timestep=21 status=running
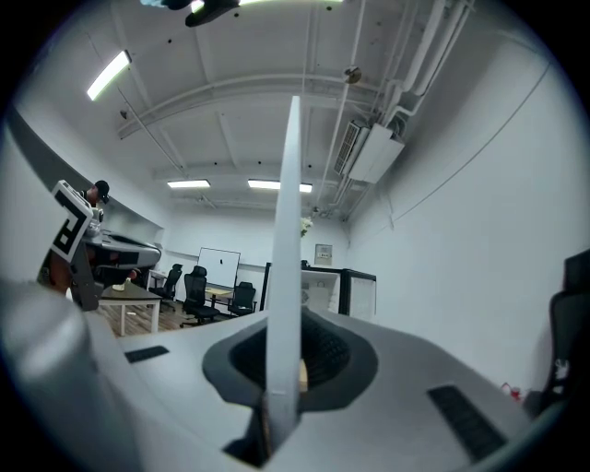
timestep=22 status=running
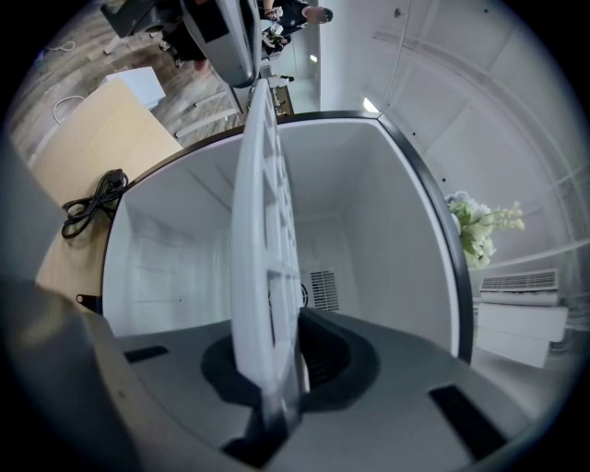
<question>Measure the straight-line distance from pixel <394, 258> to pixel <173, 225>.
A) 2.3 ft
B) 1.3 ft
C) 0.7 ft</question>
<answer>B)</answer>
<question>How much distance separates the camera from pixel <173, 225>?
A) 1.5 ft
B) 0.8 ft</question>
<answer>B)</answer>
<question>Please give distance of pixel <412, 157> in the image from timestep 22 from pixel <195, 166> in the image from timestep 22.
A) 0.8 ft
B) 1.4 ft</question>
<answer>A)</answer>
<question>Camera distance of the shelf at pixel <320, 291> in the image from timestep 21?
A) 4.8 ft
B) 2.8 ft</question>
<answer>B)</answer>
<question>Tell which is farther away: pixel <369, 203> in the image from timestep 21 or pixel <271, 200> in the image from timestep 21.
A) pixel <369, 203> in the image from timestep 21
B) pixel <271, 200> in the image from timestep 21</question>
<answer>B)</answer>
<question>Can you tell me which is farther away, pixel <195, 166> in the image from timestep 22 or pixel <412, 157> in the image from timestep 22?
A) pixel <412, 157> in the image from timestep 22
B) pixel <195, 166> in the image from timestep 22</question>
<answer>B)</answer>
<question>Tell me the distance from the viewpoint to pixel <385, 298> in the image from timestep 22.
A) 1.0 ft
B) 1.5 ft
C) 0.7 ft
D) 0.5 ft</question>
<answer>D)</answer>
